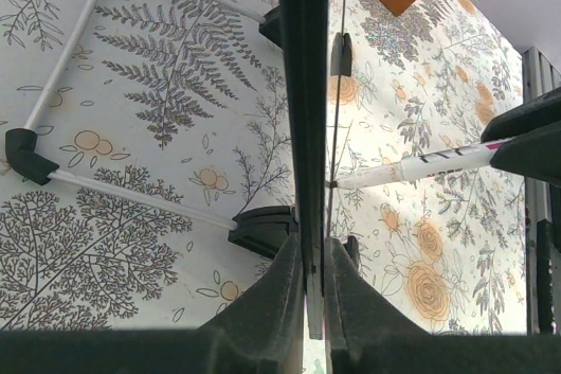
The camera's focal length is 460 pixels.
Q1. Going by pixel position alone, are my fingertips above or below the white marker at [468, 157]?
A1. below

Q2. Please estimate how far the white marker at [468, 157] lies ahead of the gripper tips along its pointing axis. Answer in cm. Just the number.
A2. 5.1

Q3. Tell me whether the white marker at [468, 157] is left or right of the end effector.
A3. right

